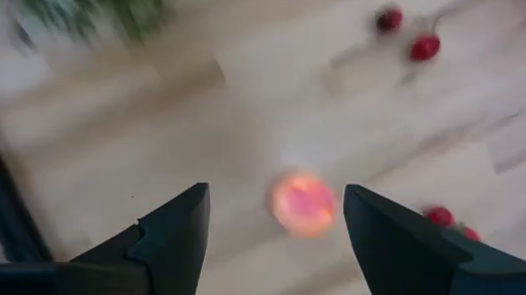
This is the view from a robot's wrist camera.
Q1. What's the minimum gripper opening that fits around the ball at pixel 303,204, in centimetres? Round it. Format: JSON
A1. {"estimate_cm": 7}

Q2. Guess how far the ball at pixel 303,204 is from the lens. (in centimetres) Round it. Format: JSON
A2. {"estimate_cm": 31}

